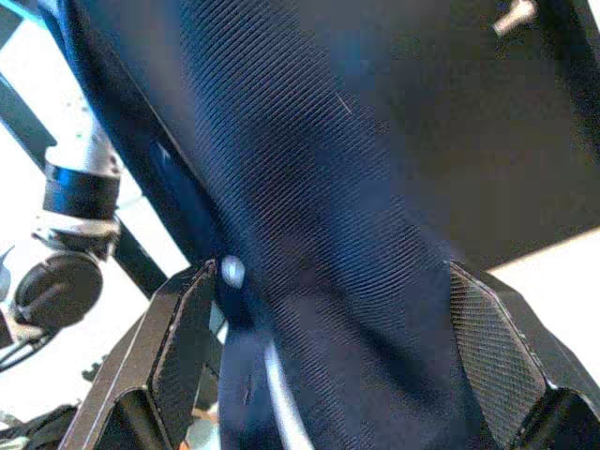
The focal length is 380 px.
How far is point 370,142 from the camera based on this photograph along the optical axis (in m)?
0.087

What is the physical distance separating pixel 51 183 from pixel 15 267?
73mm

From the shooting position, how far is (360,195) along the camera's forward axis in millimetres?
90

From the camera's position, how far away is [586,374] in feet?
0.214

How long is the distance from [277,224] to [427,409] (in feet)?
0.187

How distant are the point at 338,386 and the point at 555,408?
44 millimetres

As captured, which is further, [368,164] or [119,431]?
[368,164]

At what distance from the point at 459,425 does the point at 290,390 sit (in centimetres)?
4.0

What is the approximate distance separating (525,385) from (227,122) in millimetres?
79

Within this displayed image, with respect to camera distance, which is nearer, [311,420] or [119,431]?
[119,431]

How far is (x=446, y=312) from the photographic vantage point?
91 millimetres

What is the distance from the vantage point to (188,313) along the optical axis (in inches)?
3.37

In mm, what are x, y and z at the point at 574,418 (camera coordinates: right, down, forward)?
(46, 33, 62)

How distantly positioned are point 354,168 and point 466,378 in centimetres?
5.6

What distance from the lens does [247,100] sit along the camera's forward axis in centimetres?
7.8

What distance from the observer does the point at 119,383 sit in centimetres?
6.7

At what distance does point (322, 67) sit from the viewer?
0.075m

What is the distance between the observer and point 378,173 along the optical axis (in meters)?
0.090

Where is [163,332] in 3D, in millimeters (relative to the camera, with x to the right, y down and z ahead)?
(-28, 23, 78)

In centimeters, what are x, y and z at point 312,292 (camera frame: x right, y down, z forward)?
(0.4, 1.8, 9.4)
